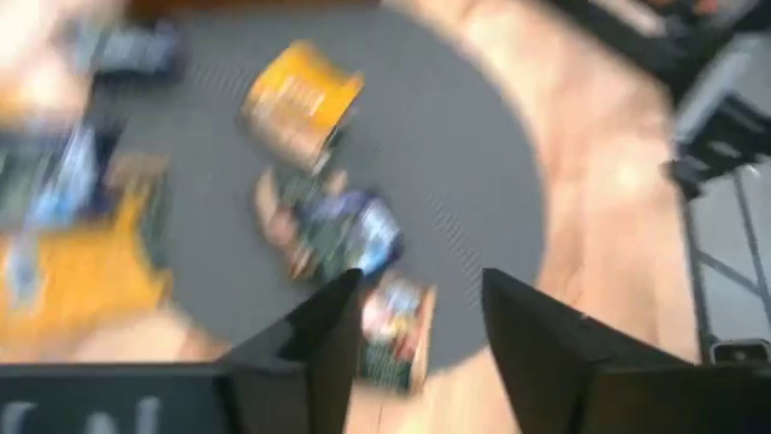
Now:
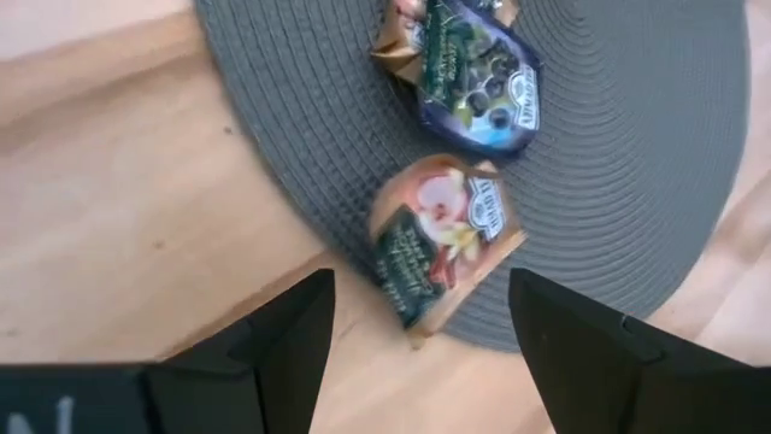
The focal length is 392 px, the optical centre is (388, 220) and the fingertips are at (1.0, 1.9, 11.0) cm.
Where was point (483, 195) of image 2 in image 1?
[395, 294]
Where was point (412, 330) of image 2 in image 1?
[413, 391]
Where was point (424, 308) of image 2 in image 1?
[411, 375]
